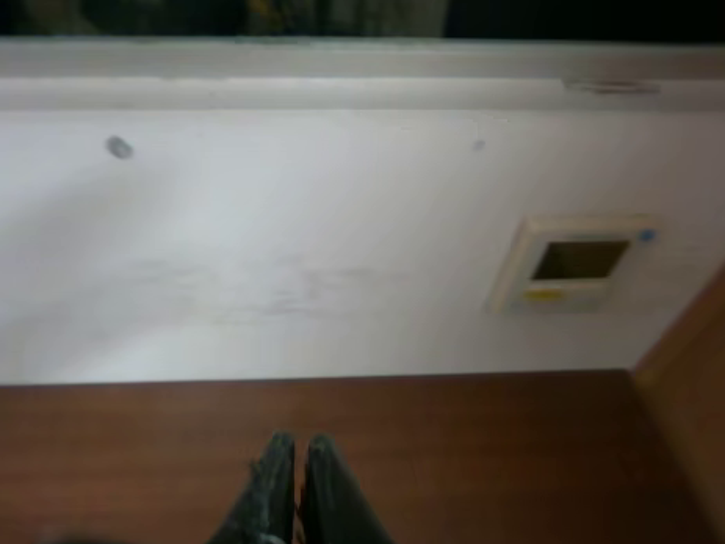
What is the Euclidean distance between the white wall located at column 202, row 254 and the small square panel located at column 577, row 261?
[A] 1.180 m [B] 2.158 m [C] 0.353 m [D] 0.645 m
[C] 0.353 m

What's the range from the camera to the surface at column 13, row 47?
[A] 0.168 m [B] 0.337 m
[B] 0.337 m

Estimate depth: the small square panel located at column 577, row 261.
[A] 0.108 m [B] 0.234 m [C] 0.050 m [D] 0.507 m
[D] 0.507 m

What depth would a depth sensor at the camera report for the surface at column 475, row 137?
[A] 0.402 m [B] 0.205 m
[A] 0.402 m

